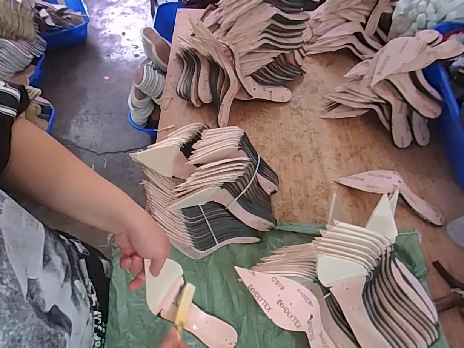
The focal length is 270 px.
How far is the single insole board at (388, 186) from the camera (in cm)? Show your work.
Edge pixels: (336, 178), (443, 225)
True span ≈ 29.0 cm
Span in the image = √((443 − 336)² + (225 − 178)²) = 117 px
Depth = focal length × true span ÷ span in the image = 270 × 29.0 ÷ 117 = 66.9 cm
